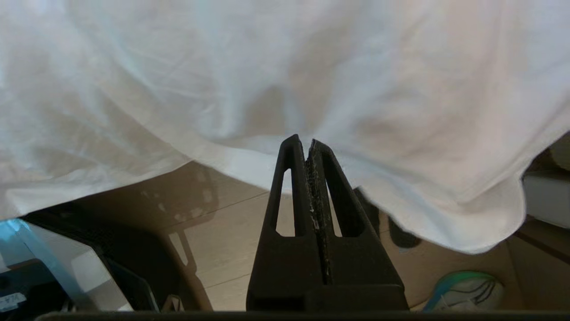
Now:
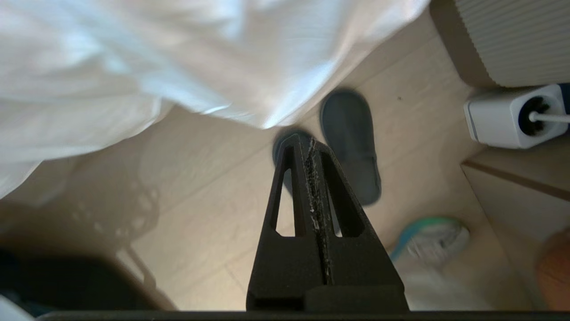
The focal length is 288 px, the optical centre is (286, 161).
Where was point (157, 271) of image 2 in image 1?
[200, 260]
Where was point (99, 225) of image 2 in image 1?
[163, 206]
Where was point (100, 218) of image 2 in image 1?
[165, 200]
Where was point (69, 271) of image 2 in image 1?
[135, 240]
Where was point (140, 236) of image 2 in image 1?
[195, 224]
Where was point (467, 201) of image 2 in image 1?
[503, 266]
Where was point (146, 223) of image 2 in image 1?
[203, 214]
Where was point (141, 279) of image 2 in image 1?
[185, 263]
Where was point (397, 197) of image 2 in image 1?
[436, 246]
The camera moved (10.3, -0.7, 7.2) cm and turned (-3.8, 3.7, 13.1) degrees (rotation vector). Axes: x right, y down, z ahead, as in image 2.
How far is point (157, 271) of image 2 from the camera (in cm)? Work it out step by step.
Same point in image 1: (200, 260)
Lens distortion: small
Without the rotation = (200, 260) rotated by (3.8, -3.7, -13.1) degrees = (204, 260)
Shift in x = 204 - 157 = 47 px
Pixels from centre = 204 - 286 = -82 px
Depth = (focal length * move right - pixels from centre * move ahead) / shift = (288 * 10.3 - (-82) * 7.2) / 47 = (2966.4 - (-590.4)) / 47 = 3556.8 / 47 = 75.7 cm
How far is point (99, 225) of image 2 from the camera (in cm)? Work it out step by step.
Same point in image 1: (163, 206)
Lens distortion: small
Without the rotation = (163, 206) rotated by (3.8, -3.7, -13.1) degrees = (154, 217)
Shift in x = 154 - 99 = 55 px
Pixels from centre = 154 - 286 = -132 px
Depth = (focal length * move right - pixels from centre * move ahead) / shift = (288 * 10.3 - (-132) * 7.2) / 55 = (2966.4 - (-950.4)) / 55 = 3916.8 / 55 = 71.2 cm
